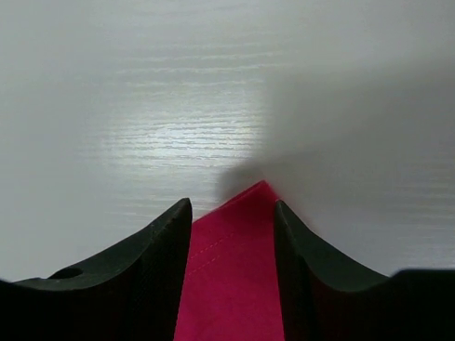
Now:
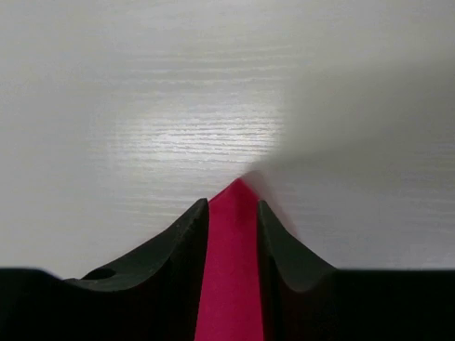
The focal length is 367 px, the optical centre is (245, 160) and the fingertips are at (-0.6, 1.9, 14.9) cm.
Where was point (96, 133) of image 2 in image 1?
[89, 128]
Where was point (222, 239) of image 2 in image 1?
[227, 241]
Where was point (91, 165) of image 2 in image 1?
[84, 164]
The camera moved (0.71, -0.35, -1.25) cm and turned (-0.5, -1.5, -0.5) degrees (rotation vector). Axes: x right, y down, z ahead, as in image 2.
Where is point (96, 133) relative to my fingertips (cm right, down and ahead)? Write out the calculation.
Same point in image 1: (89, 128)
Lens distortion: small
Corrected for the turn = (89, 128) rotated by (0.5, 1.5, 0.5) degrees = (100, 124)
Disparity in y = 124 - 133 = -9 px, too small to triangulate
Depth ≈ 19.2 cm
Right of the camera = (x - centre x) * depth / focal length = (96 - 245) * 19.2 / 367 = -7.8 cm
Down from the camera = (y - centre y) * depth / focal length = (133 - 160) * 19.2 / 367 = -1.4 cm
Offset = (right, down, depth) - fingertips = (-7.8, -1.4, 19.2) - (-0.6, 1.9, 14.9) = (-7.2, -3.3, 4.3) cm
Between the fingers? no
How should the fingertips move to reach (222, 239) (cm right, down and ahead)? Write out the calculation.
Same point in image 1: (227, 241)
Lens distortion: small
Corrected for the turn = (227, 241) rotated by (0.5, 1.5, 0.5) degrees = (236, 237)
Disparity in x = 236 - 222 = 14 px
Pixels from centre = 236 - 245 = -9 px
Depth = (focal length * move right - pixels from centre * move ahead) / disparity = (367 * 0.71 - (-9) * (-1.25)) / 14 = (260.57 - 11.25) / 14 = 249.32 / 14 = 17.8 cm
Right of the camera = (x - centre x) * depth / focal length = (222 - 245) * 17.8 / 367 = -1.1 cm
Down from the camera = (y - centre y) * depth / focal length = (239 - 160) * 17.8 / 367 = 3.8 cm
Offset = (right, down, depth) - fingertips = (-1.1, 3.8, 17.8) - (-0.6, 1.9, 14.9) = (-0.5, 1.9, 2.9) cm
Between the fingers? no
